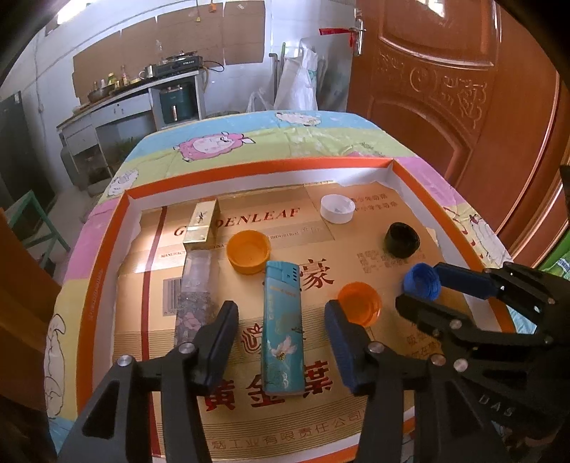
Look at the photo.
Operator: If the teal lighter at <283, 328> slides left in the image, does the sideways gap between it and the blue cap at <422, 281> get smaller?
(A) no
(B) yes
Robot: (A) no
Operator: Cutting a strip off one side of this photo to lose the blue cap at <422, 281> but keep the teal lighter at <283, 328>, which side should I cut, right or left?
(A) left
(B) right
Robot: (B) right
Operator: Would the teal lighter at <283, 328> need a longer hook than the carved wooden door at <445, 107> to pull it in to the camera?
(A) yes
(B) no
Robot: (B) no
